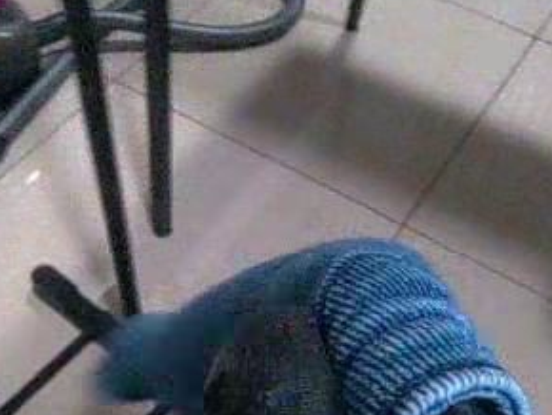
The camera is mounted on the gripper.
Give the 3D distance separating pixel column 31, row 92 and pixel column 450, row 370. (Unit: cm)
My estimate is 118.2 centimetres.
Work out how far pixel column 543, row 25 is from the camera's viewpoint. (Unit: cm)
About 140.4 centimetres.
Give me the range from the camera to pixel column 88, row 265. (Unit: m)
About 1.038 metres.
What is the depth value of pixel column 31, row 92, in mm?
Roughly 1174 millimetres from the viewpoint.
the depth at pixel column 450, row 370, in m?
0.070 metres, roughly.
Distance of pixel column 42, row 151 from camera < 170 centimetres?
Yes
